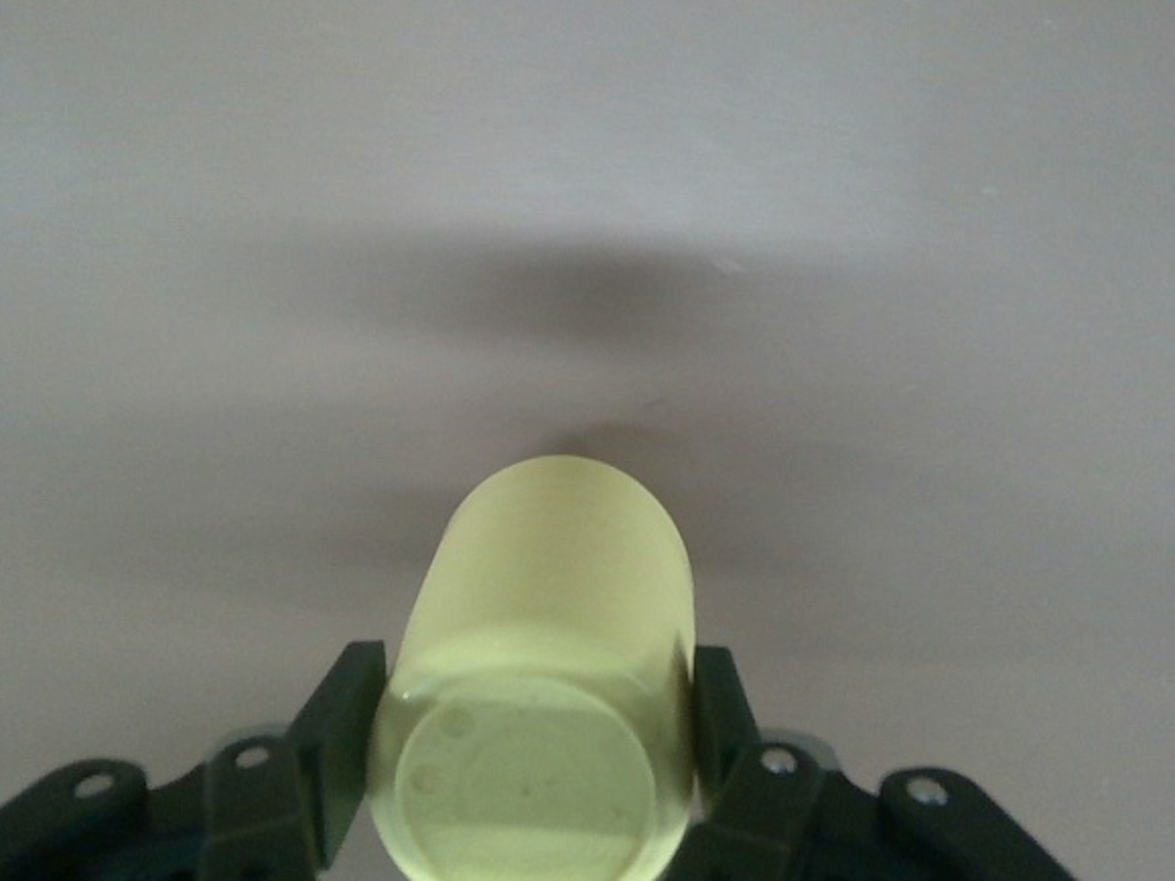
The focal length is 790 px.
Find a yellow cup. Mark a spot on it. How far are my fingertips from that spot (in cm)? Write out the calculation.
Where the fingertips would meet: pixel (543, 683), depth ≈ 16.4 cm
Yellow cup: pixel (530, 748), depth ≈ 12.5 cm
Ahead = object depth − fingertip depth = 12.5 − 16.4 = -3.9 cm
Right of the fingertips ≈ 0.0 cm
Down from the fingertips ≈ -0.4 cm
Distance = √(ahead² + right² + down²) = √((-3.9)² + 0.0² + (-0.4)²) = 3.9 cm
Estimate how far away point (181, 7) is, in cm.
25.3
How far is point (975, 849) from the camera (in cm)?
9.3
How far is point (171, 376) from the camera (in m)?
0.28
